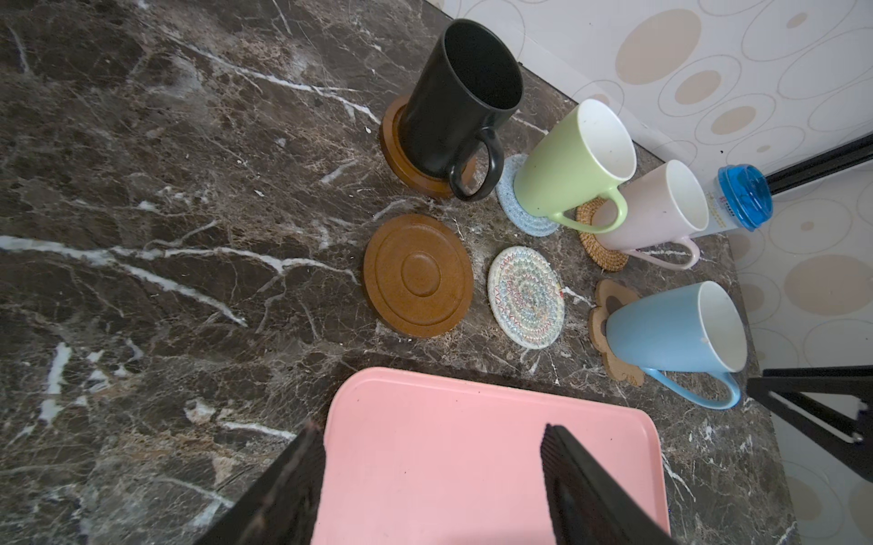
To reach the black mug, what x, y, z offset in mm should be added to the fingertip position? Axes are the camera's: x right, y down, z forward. [25, -173, 136]
